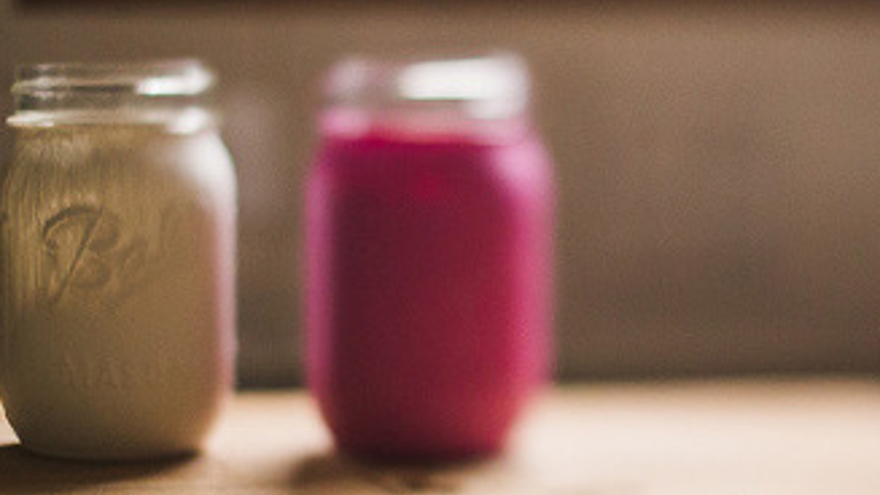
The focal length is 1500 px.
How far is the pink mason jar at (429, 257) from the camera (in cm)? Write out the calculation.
Endpoints: (429, 60), (429, 464)
Actual span ≈ 17.6 cm
Apparent span = 464 - 60 = 404 px
Distance = focal length * actual span / apparent span = 1500 * 17.6 / 404 = 65.3 cm
